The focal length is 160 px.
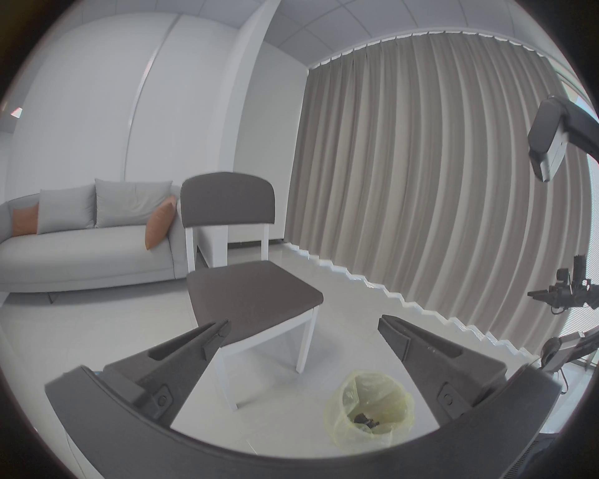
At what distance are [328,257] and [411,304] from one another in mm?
1052

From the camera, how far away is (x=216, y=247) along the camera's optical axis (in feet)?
3.789

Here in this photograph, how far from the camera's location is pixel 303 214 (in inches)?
86.38

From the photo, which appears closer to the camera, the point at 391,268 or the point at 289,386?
the point at 289,386

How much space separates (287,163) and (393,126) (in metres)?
1.456

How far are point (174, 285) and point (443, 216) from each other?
2214 millimetres

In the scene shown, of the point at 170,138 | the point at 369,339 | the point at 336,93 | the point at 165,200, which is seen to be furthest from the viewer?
the point at 336,93

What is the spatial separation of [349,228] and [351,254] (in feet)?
0.949

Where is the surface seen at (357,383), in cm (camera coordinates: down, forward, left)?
(45.3, 39.0, -18.5)

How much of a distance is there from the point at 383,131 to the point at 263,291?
1759 mm

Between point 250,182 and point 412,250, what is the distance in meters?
1.403

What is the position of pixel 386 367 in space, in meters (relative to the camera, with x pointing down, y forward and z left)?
(0.664, 0.642, -0.451)

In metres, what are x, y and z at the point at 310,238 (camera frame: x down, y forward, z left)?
(-0.026, 2.148, -0.143)

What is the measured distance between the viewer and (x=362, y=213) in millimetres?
1569

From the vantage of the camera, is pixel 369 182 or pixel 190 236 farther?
pixel 369 182

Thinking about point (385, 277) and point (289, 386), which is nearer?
point (289, 386)

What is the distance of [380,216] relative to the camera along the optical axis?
4.786 feet

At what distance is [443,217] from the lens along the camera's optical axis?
103.3 cm

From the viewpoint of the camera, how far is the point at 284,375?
23.25 inches

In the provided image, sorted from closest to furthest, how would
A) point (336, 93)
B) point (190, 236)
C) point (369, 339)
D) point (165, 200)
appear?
1. point (190, 236)
2. point (369, 339)
3. point (165, 200)
4. point (336, 93)

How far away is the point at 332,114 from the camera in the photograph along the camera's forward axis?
167.9 cm

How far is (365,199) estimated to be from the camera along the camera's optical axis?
153.7 centimetres

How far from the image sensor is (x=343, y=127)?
159.7 cm
